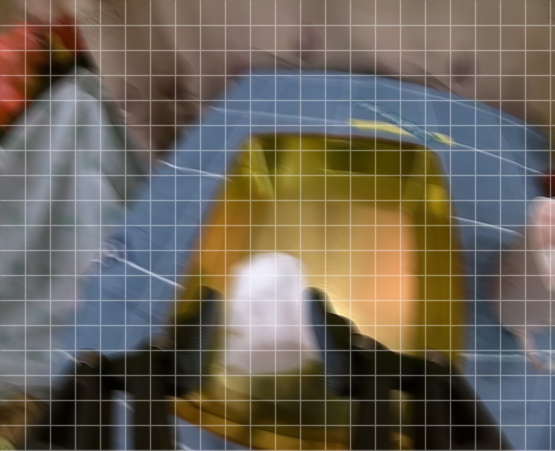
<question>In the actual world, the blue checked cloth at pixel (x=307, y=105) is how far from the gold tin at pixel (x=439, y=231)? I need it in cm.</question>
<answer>It comes to 25.7 cm.</answer>
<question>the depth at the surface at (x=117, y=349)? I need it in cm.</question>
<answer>The surface at (x=117, y=349) sits about 17.3 cm away.</answer>
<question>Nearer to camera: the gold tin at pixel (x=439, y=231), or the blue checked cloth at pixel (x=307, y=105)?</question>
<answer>The gold tin sits closer.</answer>
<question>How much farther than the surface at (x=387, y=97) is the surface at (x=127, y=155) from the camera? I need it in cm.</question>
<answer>Just about 25.4 cm.</answer>
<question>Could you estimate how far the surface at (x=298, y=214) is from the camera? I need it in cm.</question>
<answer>Estimated at 22.8 cm.</answer>
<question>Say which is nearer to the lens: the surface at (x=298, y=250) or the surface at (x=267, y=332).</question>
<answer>The surface at (x=267, y=332) sits closer.</answer>
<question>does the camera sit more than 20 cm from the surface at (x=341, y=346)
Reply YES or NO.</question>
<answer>NO</answer>
